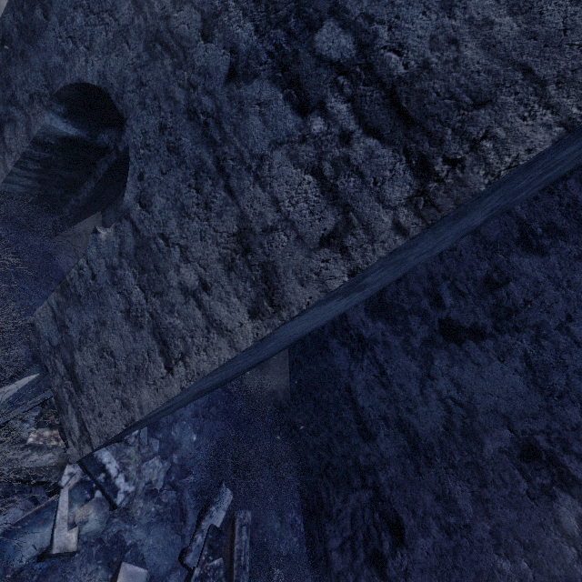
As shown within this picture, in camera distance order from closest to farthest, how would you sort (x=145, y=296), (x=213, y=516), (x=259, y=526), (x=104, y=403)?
1. (x=145, y=296)
2. (x=104, y=403)
3. (x=213, y=516)
4. (x=259, y=526)

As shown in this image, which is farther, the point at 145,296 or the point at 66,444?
the point at 66,444

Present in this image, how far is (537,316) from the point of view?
2.95 metres

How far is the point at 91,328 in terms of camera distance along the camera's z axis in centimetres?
205

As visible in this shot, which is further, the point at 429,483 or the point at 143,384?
the point at 429,483

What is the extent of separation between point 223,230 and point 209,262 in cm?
19

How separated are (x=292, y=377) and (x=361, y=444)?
1.21 meters

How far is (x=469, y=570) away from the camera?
271 cm

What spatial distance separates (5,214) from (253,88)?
9.13 ft

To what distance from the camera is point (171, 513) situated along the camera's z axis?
2.66 meters

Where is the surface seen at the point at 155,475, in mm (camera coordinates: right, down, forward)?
(-1265, 1713, 2707)

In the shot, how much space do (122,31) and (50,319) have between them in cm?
206

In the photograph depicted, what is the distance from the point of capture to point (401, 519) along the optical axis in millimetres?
3221

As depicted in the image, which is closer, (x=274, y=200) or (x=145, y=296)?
(x=274, y=200)

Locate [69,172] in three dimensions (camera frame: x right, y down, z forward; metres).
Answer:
(-2.05, -1.10, 2.69)

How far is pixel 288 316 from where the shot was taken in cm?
141

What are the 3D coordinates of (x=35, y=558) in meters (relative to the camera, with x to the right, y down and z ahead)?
(-1.66, 1.73, 1.88)

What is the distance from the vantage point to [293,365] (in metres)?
4.10

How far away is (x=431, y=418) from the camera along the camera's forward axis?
3375 mm

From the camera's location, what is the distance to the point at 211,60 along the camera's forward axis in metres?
1.55

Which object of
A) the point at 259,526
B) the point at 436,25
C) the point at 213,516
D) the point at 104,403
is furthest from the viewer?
the point at 259,526

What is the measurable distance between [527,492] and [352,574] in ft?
6.78

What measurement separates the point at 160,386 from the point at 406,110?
1925 millimetres
